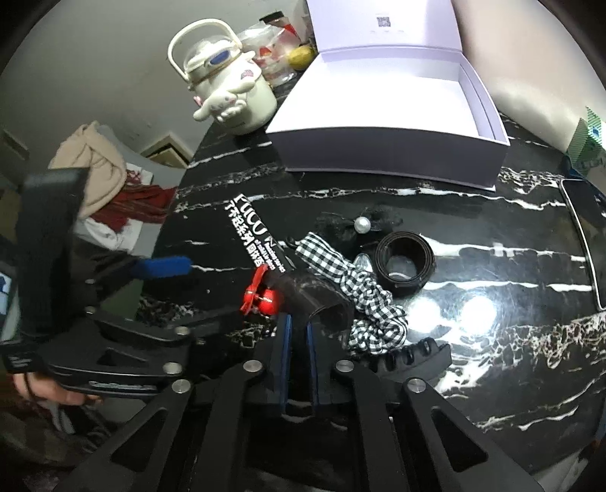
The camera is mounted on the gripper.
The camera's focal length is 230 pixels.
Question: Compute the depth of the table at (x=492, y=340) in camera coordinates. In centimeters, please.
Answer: Depth: 11.9 centimeters.

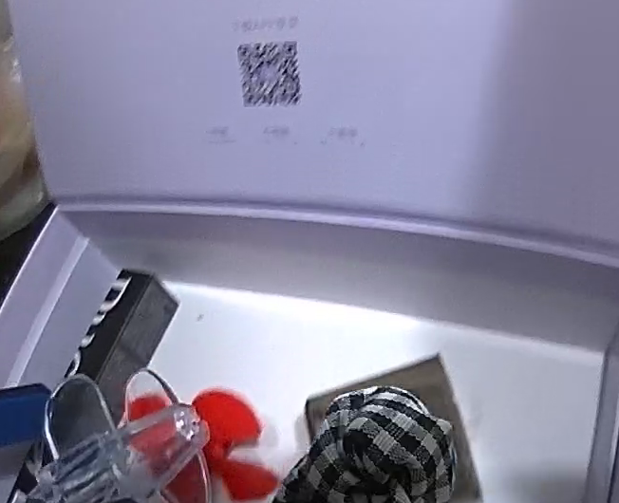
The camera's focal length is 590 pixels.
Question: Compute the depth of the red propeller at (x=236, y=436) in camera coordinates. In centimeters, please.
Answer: Depth: 17.6 centimeters.

